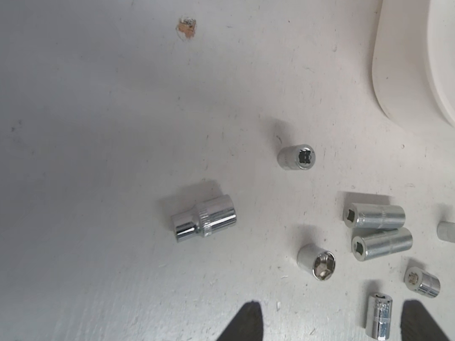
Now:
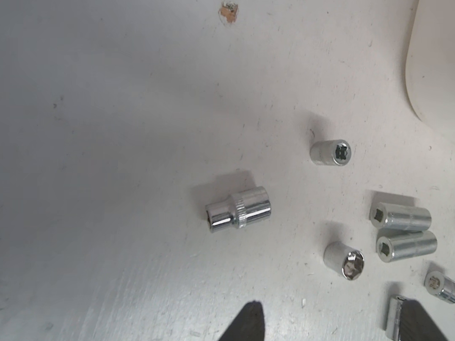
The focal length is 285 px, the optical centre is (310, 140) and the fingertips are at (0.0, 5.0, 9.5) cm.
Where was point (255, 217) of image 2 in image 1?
[220, 225]
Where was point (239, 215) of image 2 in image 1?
[204, 224]
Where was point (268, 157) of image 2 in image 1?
[235, 165]
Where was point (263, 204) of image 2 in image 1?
[228, 212]
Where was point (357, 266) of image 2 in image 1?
[329, 267]
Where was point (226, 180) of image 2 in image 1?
[192, 190]
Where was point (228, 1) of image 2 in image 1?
[185, 17]
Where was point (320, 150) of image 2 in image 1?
[286, 156]
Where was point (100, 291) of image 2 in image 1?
[67, 305]
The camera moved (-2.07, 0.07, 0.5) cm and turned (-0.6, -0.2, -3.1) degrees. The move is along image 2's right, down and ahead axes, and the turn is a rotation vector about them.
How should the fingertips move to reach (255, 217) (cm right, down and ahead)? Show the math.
In image 1: (220, 225)
Lens distortion: small
With the camera's turn undone = (220, 225) rotated by (0.6, 0.2, 3.1) degrees = (217, 217)
Shift in x = 217 − 255 = -38 px
Pixels from centre = 217 − 310 = -93 px
Depth = (focal length × move right − pixels from centre × move ahead) ÷ shift = (285 × (-2.07) − (-93) × 0.5) ÷ (-38) = (-589.95 − (-46.5)) ÷ (-38) = -543.45 ÷ (-38) = 14.3 cm
Right of the camera ≈ -2.8 cm
Down from the camera ≈ 3.6 cm
From the fingertips = (right, down, depth) − fingertips = (-2.8, 3.6, 14.3) − (0.0, 5.0, 9.5) = (-2.8, -1.4, 4.8) cm
Between the fingers? no
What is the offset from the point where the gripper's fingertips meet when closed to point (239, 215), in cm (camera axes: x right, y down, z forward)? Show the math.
In image 1: (204, 224)
Lens distortion: small
With the camera's turn undone = (204, 224) rotated by (0.6, 0.2, 3.1) degrees = (201, 215)
Shift in x = 201 − 239 = -38 px
Pixels from centre = 201 − 310 = -109 px
Depth = (focal length × move right − pixels from centre × move ahead) ÷ shift = (285 × (-2.07) − (-109) × 0.5) ÷ (-38) = (-589.95 − (-54.5)) ÷ (-38) = -535.45 ÷ (-38) = 14.1 cm
Right of the camera ≈ -3.5 cm
Down from the camera ≈ 3.5 cm
From the fingertips = (right, down, depth) − fingertips = (-3.5, 3.5, 14.1) − (0.0, 5.0, 9.5) = (-3.5, -1.5, 4.6) cm
Between the fingers? no
